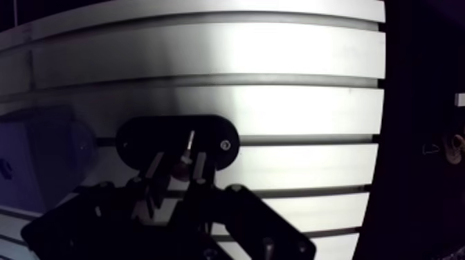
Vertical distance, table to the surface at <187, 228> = 0.13 m
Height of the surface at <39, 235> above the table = 0.14 m
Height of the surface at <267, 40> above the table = 0.00 m
